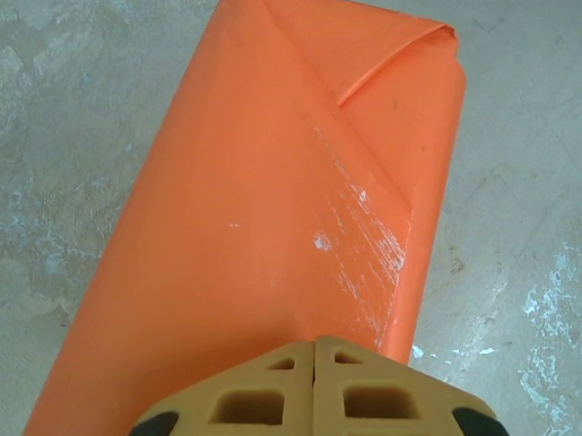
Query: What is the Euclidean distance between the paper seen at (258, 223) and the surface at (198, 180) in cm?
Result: 1.7
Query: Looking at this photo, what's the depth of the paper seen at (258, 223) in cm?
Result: 9.9
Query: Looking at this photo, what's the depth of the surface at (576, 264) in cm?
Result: 28.1
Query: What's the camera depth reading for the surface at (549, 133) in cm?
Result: 30.2
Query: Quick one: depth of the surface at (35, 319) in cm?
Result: 22.9
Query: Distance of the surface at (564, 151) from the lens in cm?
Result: 30.0
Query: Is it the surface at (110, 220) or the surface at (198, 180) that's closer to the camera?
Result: surface at (198, 180)
